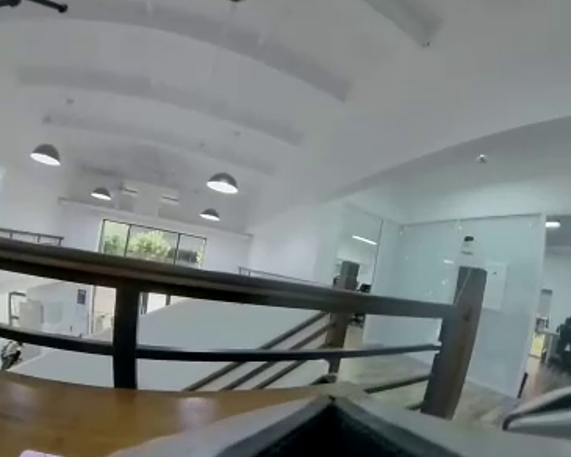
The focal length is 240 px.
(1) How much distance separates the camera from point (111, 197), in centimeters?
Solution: 610.6 cm.
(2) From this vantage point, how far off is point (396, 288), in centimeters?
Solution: 379.5 cm.
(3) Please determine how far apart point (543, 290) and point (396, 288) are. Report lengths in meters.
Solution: 2.341 m.
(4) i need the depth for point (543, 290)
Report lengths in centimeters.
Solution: 184.8 cm.
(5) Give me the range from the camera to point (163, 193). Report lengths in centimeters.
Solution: 618.2 cm.
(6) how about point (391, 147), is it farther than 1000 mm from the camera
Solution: Yep.
